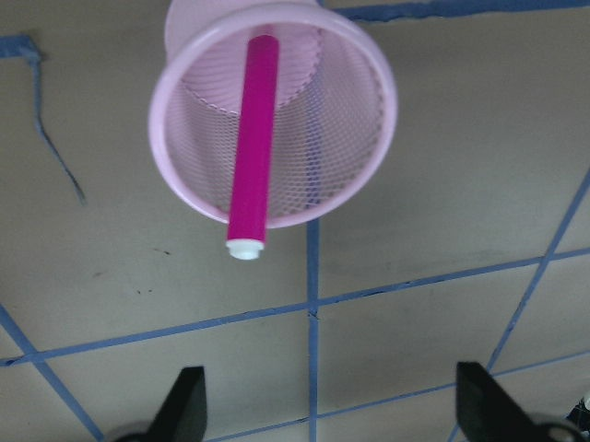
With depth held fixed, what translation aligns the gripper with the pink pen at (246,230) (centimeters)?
3.1 centimetres left and 5.3 centimetres up, roughly.
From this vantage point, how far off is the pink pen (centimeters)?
It's roughly 16.5 centimetres from the lens.
